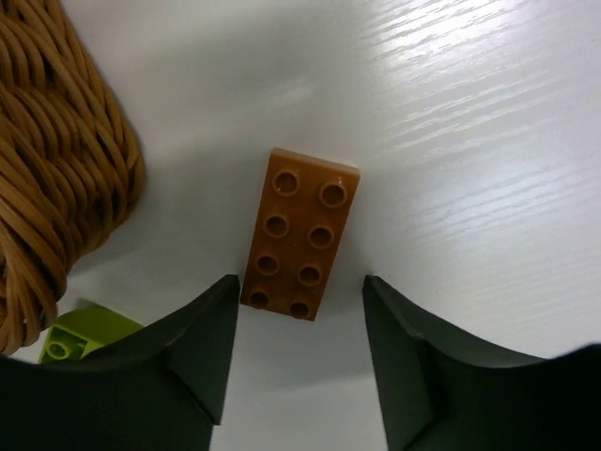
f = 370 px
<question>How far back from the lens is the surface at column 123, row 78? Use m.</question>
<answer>Looking through the camera, the surface at column 123, row 78 is about 0.124 m away.</answer>
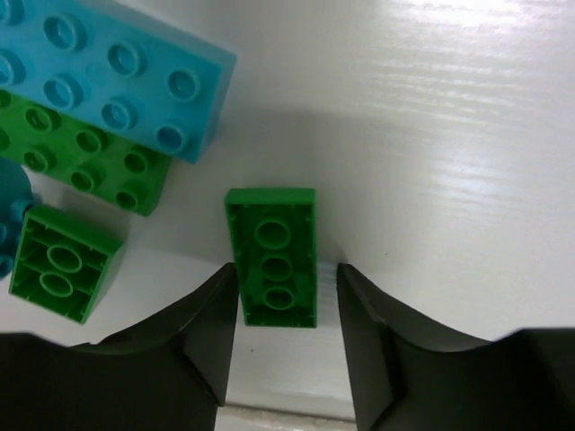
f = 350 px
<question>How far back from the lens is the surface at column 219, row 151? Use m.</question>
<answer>Looking through the camera, the surface at column 219, row 151 is about 0.124 m away.</answer>
